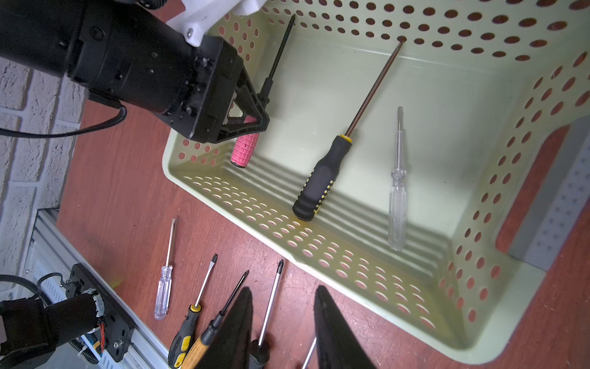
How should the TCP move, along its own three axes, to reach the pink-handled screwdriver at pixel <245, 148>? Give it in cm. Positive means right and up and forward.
-5.1, 1.1, 17.2
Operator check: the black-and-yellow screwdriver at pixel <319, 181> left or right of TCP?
right
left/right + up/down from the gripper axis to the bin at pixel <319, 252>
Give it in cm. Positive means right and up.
2.6, -4.2
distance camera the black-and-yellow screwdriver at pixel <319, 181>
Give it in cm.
21.2
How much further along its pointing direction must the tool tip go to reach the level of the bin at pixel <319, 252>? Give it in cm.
7.1
